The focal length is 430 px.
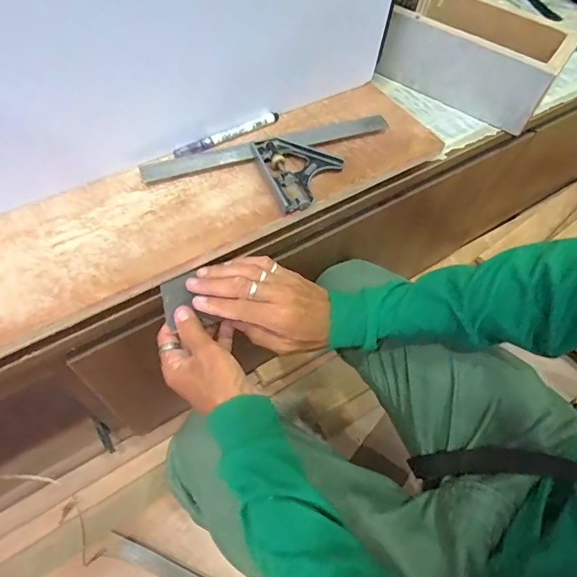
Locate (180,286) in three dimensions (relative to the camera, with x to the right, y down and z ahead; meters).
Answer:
(-0.107, -0.002, 0.426)

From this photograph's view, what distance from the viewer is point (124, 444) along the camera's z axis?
2.339 feet

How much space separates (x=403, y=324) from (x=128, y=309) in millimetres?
276

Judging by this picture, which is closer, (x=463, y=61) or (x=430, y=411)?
(x=430, y=411)

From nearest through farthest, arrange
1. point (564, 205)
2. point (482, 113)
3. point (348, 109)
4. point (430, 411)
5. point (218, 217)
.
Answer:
point (218, 217) → point (430, 411) → point (348, 109) → point (482, 113) → point (564, 205)

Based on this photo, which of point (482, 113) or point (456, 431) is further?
point (482, 113)

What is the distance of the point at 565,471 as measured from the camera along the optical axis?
39.5 cm

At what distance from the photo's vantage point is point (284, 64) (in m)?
0.585

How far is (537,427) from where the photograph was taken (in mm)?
441

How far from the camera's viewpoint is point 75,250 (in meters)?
0.411

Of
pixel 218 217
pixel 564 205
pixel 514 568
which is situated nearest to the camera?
pixel 514 568

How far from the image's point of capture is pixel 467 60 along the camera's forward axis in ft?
1.916

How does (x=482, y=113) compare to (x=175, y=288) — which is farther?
(x=482, y=113)

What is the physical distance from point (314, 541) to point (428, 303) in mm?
241

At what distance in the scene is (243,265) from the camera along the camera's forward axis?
43.6 centimetres

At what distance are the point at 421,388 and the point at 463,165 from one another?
33.3cm

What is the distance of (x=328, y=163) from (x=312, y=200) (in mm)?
59

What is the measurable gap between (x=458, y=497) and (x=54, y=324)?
0.410 meters

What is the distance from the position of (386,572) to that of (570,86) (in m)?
0.750

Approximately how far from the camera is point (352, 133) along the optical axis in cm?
53.1

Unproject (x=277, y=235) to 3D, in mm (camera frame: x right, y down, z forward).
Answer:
(-12, -59, 473)

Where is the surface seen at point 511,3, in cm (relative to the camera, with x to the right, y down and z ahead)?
(44.3, -56.6, 85.0)

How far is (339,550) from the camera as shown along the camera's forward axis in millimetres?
316
